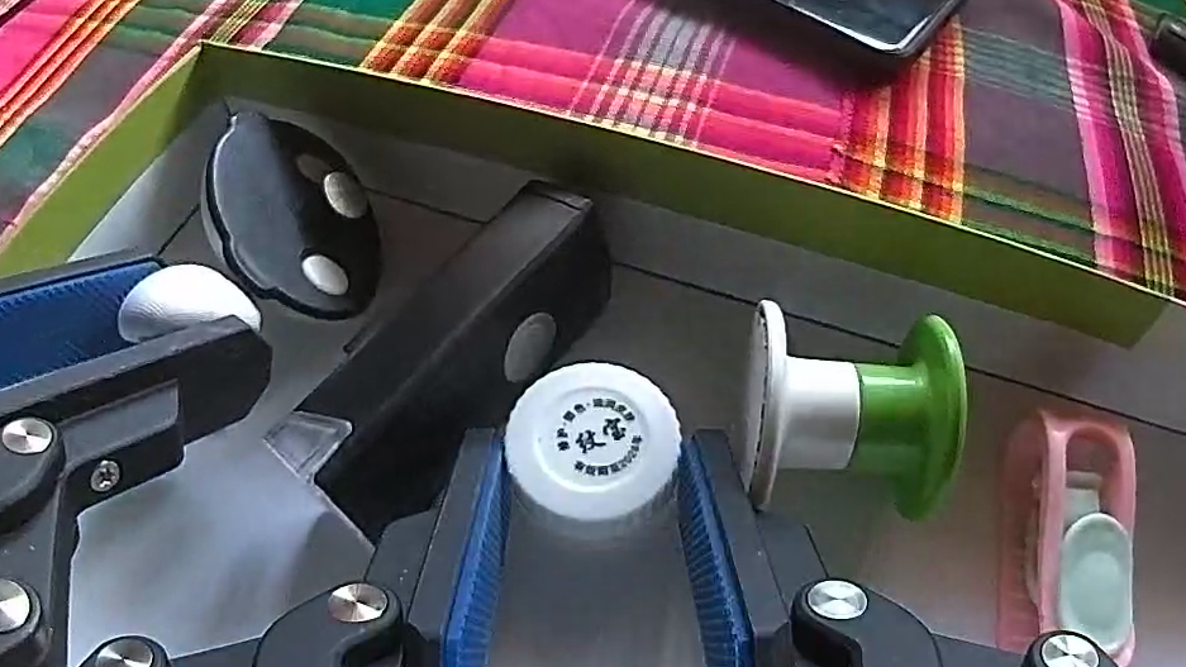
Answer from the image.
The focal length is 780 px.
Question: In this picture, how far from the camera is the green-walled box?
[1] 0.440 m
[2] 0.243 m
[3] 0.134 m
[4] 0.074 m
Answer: 3

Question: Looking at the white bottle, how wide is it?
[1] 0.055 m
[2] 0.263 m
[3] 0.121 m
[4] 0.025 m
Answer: 4

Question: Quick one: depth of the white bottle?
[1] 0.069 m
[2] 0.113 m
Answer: 2

